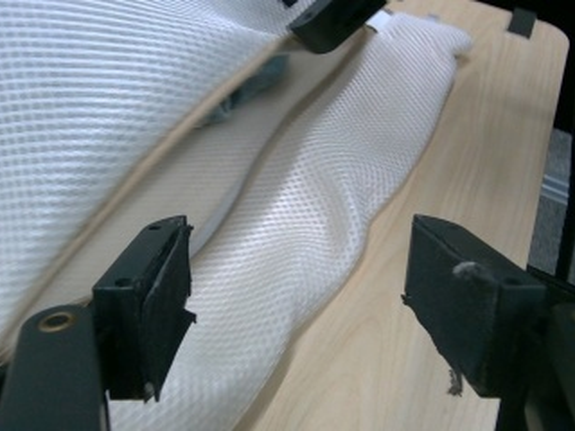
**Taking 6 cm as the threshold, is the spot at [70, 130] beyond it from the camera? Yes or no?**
yes

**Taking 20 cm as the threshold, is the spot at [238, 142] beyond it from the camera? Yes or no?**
yes

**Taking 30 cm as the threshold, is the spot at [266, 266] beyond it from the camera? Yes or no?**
no

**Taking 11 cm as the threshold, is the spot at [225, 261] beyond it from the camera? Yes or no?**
yes

